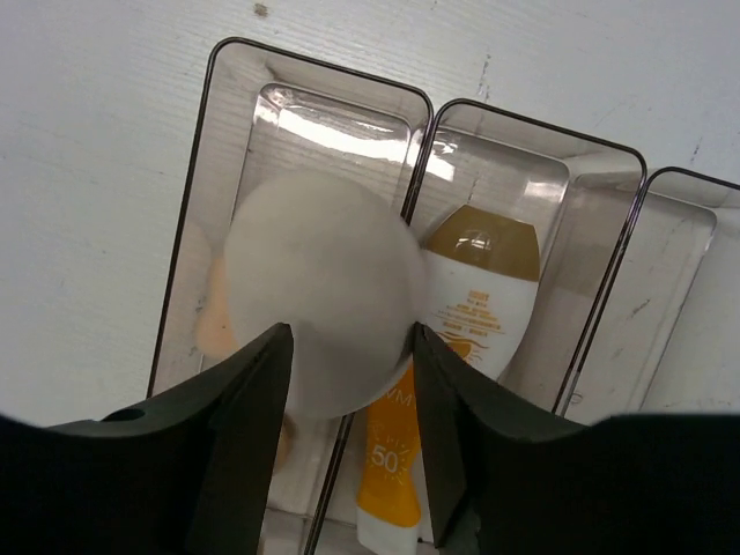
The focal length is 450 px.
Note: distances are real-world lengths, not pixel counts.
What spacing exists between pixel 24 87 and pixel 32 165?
35 mm

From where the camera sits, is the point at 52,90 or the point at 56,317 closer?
the point at 52,90

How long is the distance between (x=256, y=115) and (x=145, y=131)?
0.176 feet

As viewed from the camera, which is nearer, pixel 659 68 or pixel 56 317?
pixel 659 68

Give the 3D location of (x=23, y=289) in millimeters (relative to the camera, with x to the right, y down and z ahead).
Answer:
(-177, 3, 229)

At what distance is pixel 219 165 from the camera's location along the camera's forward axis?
216 millimetres

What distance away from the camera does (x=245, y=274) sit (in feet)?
0.54

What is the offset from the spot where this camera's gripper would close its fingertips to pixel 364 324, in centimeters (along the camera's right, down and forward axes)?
(0.4, -0.3, 0.6)

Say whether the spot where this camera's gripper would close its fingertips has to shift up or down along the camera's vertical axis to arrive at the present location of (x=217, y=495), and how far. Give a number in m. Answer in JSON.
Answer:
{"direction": "down", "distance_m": 0.021}

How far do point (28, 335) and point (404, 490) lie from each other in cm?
20.9

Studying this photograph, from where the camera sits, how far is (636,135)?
0.702 ft

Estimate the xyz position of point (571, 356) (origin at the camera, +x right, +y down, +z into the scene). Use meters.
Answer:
(0.106, 0.038, 0.237)

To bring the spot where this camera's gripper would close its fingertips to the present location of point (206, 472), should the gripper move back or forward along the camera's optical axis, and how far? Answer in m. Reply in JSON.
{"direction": "back", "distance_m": 0.075}

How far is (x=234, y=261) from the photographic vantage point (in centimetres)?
16.7

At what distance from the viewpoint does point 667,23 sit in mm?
204

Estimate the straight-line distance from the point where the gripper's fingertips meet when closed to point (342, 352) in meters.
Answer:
0.01

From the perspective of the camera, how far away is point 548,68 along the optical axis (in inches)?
8.18

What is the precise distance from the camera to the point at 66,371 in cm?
23.8

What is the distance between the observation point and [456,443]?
0.253 ft

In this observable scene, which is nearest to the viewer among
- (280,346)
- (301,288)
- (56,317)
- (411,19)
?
(280,346)

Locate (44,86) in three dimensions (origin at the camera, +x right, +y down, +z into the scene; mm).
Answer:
(-152, -92, 208)

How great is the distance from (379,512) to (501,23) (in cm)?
23.9

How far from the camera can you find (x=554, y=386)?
0.24m

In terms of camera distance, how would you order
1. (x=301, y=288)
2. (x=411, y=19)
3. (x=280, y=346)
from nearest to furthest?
(x=280, y=346)
(x=301, y=288)
(x=411, y=19)

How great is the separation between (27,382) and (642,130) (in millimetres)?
339

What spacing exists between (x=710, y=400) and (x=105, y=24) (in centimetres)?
35.7

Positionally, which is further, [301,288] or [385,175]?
[385,175]
